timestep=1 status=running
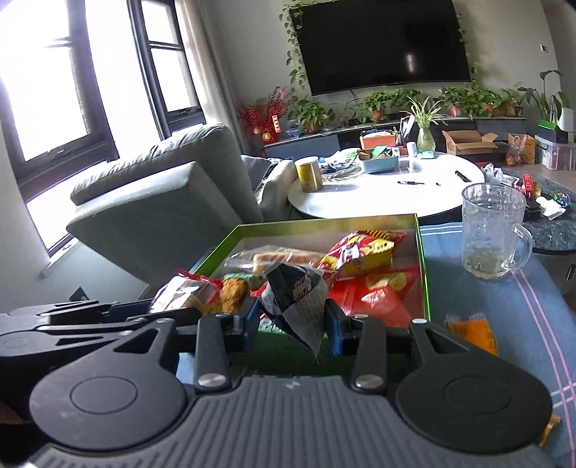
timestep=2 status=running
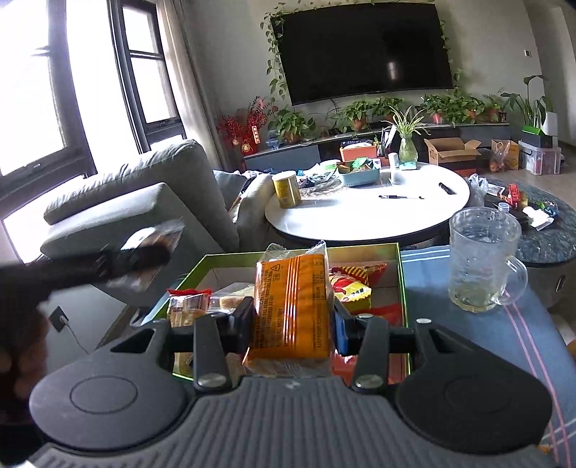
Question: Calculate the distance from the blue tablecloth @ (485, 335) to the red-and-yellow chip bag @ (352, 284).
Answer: 16 centimetres

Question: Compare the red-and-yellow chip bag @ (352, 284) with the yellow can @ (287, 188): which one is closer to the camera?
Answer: the red-and-yellow chip bag

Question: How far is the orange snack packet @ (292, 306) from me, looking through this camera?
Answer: 11 centimetres

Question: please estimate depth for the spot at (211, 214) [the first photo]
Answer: 53 centimetres

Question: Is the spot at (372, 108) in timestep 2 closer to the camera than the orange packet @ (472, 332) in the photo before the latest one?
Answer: no

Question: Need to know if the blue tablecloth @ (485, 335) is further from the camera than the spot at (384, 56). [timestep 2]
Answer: no

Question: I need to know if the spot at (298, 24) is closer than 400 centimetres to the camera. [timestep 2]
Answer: yes

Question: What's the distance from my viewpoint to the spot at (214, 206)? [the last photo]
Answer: 59 centimetres

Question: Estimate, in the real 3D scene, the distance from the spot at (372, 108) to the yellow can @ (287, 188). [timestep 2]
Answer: 152 centimetres

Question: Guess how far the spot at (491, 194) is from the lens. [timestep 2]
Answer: 73 centimetres

